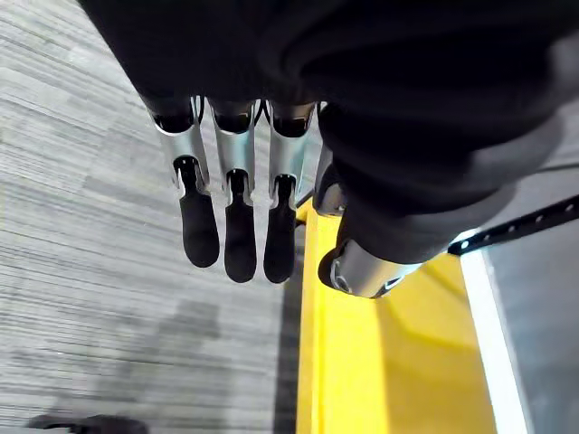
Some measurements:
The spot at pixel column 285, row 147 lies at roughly 4.8 inches from the camera.
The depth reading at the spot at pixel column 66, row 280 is 18.9 inches.
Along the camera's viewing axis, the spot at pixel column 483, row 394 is 21.1 inches out.
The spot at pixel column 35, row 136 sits 21.2 inches from the camera.
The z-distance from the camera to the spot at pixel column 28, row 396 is 15.9 inches.
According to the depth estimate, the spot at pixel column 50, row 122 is 22.0 inches from the camera.
